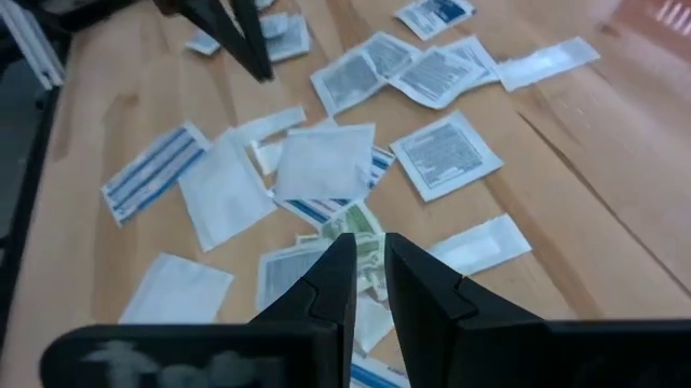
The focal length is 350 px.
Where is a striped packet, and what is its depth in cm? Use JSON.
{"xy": [147, 177], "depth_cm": 27.1}
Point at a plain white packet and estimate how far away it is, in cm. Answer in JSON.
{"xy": [492, 243], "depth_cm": 17.8}
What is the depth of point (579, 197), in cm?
17.9
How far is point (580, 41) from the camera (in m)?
0.230
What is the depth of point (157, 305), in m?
0.212
